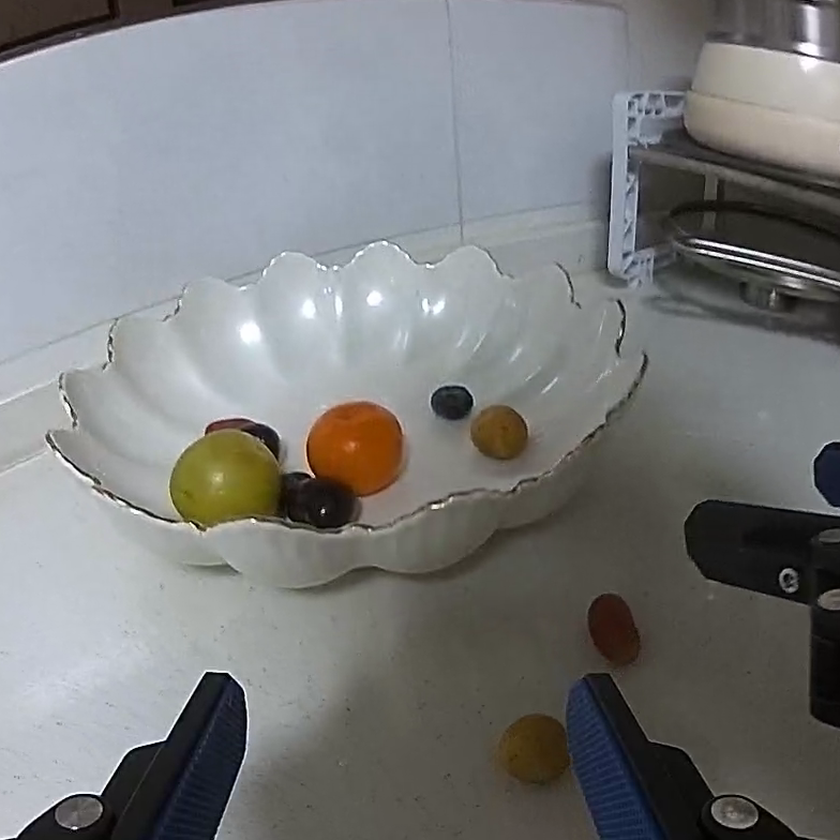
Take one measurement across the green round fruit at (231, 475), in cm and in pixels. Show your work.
Real size: about 4.8 cm
Edge pixels: (168, 486), (279, 467)
Size in the image = sqrt((279 - 168)^2 + (486 - 467)^2) = 113 px
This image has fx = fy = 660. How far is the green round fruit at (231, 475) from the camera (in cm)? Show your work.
Depth = focal length * real size / size in the image = 660 * 4.8 / 113 = 28.0 cm
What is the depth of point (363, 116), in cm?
39.2
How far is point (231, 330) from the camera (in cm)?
39.6
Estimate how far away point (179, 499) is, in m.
0.262
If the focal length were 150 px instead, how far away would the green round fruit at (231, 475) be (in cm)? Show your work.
Depth = focal length * real size / size in the image = 150 * 4.8 / 113 = 6.4 cm
